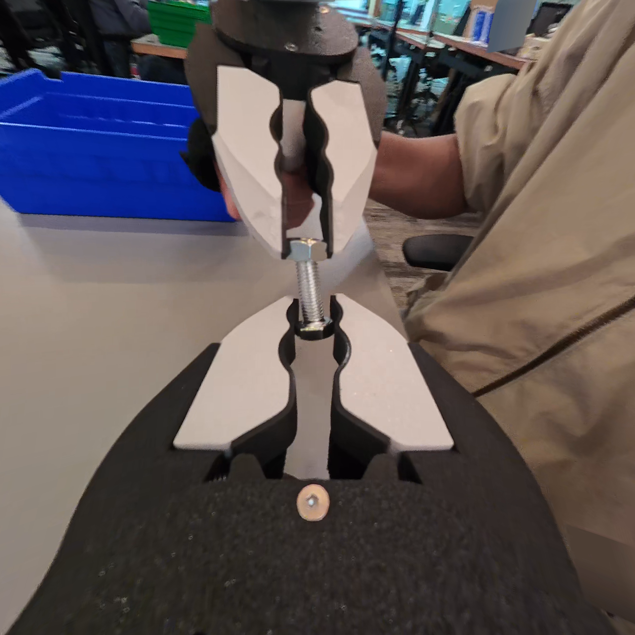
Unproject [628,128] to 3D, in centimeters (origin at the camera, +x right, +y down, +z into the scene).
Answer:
(22.7, -13.8, 19.5)

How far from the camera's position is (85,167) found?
290mm

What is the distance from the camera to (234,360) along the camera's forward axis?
3.40 inches

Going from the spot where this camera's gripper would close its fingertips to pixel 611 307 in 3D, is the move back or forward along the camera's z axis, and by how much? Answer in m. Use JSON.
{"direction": "forward", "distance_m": 0.062}

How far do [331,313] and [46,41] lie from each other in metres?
4.035

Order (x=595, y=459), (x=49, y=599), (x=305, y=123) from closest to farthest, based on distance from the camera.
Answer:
(x=49, y=599)
(x=305, y=123)
(x=595, y=459)

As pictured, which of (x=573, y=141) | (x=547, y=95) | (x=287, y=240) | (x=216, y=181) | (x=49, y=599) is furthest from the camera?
(x=547, y=95)

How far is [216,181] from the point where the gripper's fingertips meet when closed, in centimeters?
8.7

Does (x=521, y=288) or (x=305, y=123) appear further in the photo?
(x=521, y=288)

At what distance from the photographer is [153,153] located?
0.282 metres

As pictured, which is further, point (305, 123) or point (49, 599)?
point (305, 123)

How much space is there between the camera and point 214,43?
0.123 meters

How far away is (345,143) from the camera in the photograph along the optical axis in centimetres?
11.6

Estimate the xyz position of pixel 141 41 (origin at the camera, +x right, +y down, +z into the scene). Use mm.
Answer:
(-787, -1236, 1193)

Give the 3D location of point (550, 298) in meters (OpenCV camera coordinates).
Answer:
(0.212, -0.017, 0.242)

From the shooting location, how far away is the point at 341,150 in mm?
115

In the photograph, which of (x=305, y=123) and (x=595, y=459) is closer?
(x=305, y=123)

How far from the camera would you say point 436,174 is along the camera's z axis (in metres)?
0.354

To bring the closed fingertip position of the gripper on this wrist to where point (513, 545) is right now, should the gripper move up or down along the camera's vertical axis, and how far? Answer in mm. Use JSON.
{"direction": "down", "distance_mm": 50}

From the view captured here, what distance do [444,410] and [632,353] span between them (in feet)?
0.750

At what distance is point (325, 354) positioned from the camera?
0.251 m

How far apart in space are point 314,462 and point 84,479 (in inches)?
5.84

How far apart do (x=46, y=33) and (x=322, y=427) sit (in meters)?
4.050

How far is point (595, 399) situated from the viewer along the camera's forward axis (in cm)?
20.6

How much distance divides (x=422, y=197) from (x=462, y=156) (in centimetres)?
6.8

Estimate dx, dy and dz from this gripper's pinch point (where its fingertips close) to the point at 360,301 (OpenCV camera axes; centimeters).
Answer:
(5.0, -0.9, 15.7)

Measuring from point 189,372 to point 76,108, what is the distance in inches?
22.07
